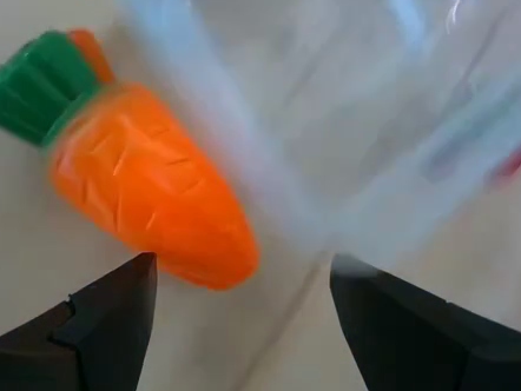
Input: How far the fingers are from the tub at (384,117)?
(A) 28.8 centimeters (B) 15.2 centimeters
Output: B
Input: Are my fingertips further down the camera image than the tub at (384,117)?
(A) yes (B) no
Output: A
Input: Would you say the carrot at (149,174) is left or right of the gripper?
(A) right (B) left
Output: B
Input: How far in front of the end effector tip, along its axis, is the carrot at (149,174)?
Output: 1.9 centimeters
